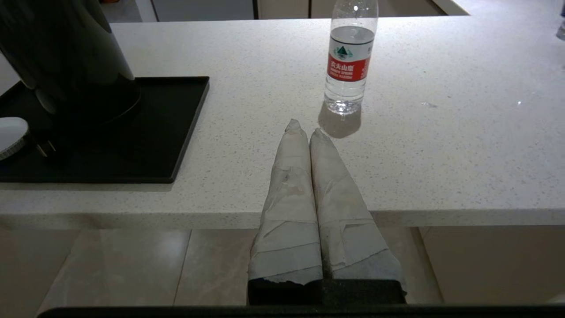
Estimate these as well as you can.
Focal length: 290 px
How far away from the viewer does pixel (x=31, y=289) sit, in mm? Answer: That's 1010 mm.
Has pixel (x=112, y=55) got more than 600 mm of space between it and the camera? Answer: no
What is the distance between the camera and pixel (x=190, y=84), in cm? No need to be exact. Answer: Somewhere near 52 cm.
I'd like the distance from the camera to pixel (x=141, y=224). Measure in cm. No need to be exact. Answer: Estimated at 35 cm.
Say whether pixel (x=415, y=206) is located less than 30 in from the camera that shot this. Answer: yes
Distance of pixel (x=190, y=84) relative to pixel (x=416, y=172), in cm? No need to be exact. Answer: roughly 41 cm
